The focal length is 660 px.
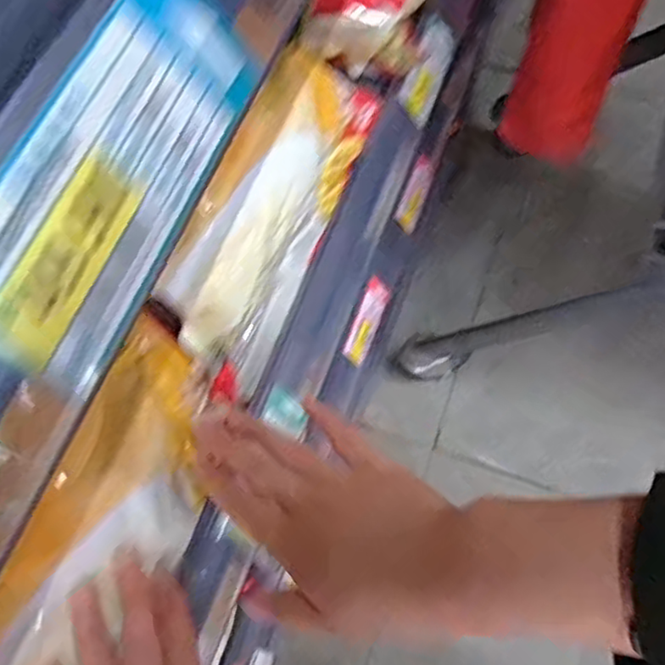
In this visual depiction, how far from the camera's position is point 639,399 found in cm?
109.0

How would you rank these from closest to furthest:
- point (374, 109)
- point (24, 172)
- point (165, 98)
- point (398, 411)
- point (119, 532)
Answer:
point (24, 172) < point (165, 98) < point (119, 532) < point (374, 109) < point (398, 411)

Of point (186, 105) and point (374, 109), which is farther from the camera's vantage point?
point (374, 109)

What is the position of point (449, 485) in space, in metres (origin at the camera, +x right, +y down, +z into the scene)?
(0.187, 0.243, 1.052)

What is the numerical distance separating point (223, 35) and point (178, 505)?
262mm

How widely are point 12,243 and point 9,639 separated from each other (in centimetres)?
25.0

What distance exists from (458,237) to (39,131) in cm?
105.7

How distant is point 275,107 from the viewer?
39.5 centimetres

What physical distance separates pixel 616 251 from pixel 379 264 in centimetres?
40.0

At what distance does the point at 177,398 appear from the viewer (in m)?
0.386

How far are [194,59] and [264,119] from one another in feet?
0.798

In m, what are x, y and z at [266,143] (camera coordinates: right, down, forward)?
(-0.039, -0.112, 0.392)

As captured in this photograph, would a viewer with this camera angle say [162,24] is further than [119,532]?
No

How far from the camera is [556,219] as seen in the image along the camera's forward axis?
1.140 meters

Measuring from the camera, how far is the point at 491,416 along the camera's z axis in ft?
3.530

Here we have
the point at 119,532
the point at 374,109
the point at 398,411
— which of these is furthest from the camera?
the point at 398,411

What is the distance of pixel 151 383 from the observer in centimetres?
36.3

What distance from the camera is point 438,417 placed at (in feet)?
3.497

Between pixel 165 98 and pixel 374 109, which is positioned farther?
pixel 374 109

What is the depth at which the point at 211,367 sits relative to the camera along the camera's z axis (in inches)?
15.83

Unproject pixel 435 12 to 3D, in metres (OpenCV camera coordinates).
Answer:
(0.086, -0.266, 0.550)

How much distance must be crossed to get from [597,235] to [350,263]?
783 mm

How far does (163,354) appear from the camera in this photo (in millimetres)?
385
